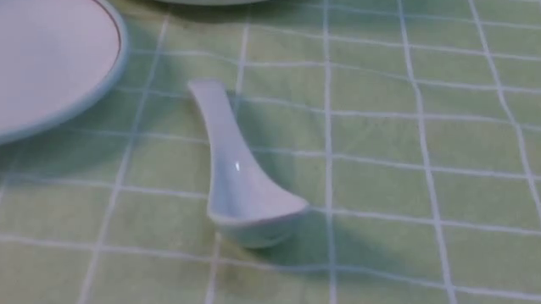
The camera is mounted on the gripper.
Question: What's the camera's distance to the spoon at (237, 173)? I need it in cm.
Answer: 35.1 cm

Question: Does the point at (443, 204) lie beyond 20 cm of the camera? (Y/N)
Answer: Y

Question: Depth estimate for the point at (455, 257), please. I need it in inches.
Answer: 12.9 in

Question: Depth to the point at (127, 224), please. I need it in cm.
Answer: 32.3 cm

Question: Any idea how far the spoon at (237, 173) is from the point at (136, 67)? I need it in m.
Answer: 0.109 m

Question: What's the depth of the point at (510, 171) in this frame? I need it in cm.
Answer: 38.0 cm

